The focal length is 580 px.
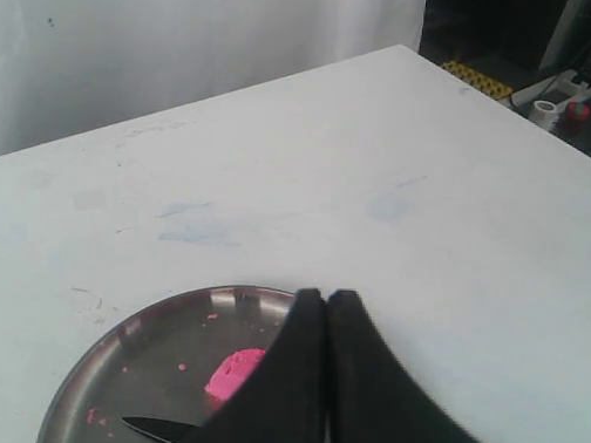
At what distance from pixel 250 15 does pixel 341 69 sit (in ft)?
0.541

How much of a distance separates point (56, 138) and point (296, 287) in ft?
1.449

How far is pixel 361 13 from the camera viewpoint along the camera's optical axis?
97.4cm

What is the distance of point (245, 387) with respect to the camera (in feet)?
0.271

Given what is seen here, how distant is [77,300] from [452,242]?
1.207 ft

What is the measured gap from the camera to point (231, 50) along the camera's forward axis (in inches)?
34.21

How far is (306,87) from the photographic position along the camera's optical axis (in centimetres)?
84.7

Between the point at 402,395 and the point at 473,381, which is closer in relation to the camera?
the point at 402,395

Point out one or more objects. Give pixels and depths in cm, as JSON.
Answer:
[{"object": "black knife", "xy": [160, 430], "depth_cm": 43.2}, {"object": "steel plate", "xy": [88, 393], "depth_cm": 44.2}]

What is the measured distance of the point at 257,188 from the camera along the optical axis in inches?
25.40

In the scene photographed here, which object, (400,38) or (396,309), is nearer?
(396,309)

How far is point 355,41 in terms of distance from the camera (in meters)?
1.009

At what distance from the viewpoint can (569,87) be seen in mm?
2459

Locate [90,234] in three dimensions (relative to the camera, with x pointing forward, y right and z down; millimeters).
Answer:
(584, -201, 12)

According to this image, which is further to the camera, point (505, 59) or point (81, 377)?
point (505, 59)

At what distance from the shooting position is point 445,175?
0.699 meters

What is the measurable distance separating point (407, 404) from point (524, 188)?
0.680 metres

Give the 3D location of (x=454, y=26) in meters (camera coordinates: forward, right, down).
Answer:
(2.559, 0.726, -0.891)
